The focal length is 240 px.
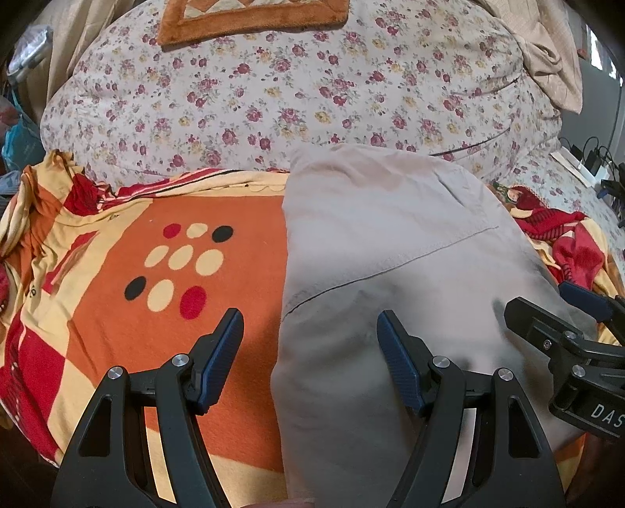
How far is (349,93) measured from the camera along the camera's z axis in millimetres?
363

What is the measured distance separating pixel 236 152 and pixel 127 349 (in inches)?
13.96

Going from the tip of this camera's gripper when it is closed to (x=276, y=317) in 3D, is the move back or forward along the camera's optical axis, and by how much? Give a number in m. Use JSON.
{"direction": "forward", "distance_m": 0.064}

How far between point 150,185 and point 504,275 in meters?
0.546

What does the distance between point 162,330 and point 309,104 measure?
1.320ft

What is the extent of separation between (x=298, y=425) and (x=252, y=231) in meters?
0.230

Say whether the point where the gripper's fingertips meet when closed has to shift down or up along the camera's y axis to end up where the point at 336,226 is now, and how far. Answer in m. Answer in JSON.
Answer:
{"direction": "up", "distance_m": 0.056}

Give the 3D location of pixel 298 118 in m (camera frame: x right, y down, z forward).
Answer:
(-0.019, -0.238, 0.369)

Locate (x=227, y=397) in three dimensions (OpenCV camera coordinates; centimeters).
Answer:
(-5.8, 9.9, 14.1)

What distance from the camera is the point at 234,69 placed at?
341mm

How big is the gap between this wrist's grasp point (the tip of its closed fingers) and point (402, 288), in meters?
0.057

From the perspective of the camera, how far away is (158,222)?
0.303 metres

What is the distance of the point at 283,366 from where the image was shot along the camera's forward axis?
112 millimetres

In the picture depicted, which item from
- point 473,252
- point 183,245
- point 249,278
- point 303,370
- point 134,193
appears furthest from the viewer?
point 134,193

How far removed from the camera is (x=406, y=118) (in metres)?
0.370

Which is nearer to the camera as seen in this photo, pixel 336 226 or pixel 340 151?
pixel 336 226

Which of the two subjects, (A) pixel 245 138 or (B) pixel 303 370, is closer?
(B) pixel 303 370

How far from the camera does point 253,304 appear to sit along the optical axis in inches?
8.00

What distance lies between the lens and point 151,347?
0.536 feet

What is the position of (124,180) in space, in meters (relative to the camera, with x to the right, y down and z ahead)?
(-0.406, -0.165, 0.392)

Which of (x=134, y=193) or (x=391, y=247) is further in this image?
(x=134, y=193)

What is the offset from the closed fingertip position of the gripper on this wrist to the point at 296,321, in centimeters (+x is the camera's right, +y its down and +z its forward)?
(-0.7, 0.1, -0.2)

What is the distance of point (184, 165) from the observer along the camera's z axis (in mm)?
391

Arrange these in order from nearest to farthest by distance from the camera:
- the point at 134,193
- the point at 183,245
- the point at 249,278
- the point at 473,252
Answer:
the point at 473,252 < the point at 249,278 < the point at 183,245 < the point at 134,193

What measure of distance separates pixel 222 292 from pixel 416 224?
176 millimetres

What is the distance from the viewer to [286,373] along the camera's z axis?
109mm

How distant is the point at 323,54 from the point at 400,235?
0.411 metres
